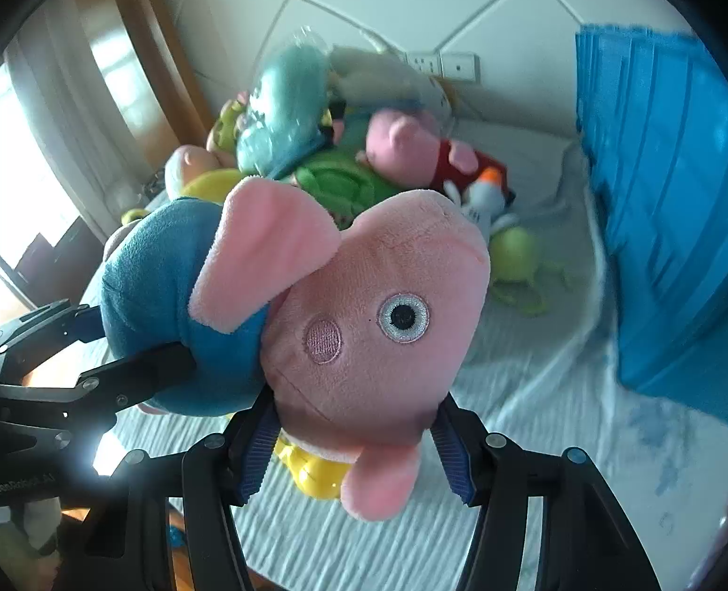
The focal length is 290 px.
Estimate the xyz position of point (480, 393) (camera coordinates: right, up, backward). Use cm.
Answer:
(10.4, -8.6, -23.2)

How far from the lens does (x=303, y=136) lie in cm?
32.7

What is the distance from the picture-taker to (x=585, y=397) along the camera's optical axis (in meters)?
0.203

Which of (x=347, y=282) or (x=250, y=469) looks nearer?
(x=250, y=469)

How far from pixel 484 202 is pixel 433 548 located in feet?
1.096

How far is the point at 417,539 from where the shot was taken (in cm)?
16.7

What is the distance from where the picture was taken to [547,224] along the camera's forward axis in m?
0.335

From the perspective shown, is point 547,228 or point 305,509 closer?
point 305,509

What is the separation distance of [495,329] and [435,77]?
65.3 centimetres

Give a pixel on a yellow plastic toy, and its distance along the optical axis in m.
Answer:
(315, 473), 0.178 m

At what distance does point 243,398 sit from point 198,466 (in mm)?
49

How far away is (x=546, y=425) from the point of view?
0.200 meters

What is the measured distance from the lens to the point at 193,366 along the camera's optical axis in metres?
0.099

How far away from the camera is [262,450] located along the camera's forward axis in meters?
0.083

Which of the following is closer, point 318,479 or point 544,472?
point 544,472

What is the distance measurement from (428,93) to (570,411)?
490 mm

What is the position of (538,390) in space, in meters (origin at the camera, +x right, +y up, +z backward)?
(0.161, -0.085, -0.220)

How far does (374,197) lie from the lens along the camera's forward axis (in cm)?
30.4
